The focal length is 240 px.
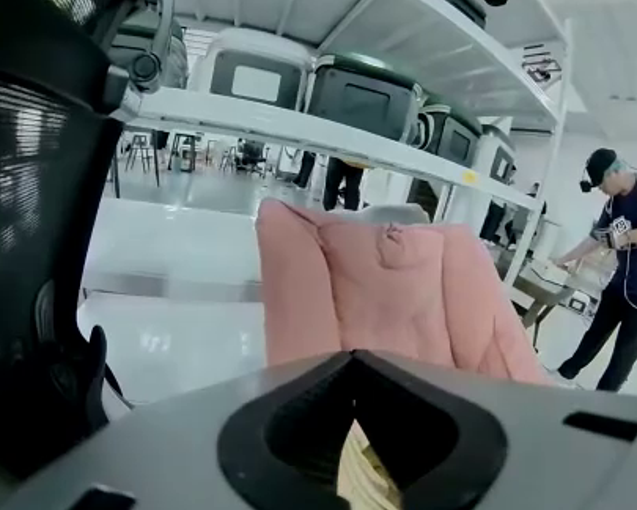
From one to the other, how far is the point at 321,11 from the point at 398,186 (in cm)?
235.9

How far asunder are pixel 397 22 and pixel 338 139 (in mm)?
485

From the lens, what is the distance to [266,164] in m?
4.176

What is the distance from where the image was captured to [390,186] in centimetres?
277.5

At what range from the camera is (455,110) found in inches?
23.33

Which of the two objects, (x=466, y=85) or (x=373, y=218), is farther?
(x=373, y=218)

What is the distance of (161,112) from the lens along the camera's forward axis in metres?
0.344

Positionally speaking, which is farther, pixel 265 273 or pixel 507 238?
pixel 507 238

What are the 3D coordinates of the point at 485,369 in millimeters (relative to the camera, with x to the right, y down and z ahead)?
(413, 302, 494)

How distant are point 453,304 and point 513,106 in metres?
0.932

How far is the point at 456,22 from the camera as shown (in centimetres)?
37.5

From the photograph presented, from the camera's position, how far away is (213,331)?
0.492m

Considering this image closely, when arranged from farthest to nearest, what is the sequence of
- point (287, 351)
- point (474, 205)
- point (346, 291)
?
point (474, 205) > point (346, 291) > point (287, 351)

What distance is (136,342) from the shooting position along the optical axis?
1.389 ft

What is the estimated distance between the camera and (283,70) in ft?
1.699

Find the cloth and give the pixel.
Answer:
(371,493)

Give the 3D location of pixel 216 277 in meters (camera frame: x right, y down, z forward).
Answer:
(-0.239, 0.055, 0.541)

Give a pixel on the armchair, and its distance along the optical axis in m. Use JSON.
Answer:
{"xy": [381, 288], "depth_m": 0.465}

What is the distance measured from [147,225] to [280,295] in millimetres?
671
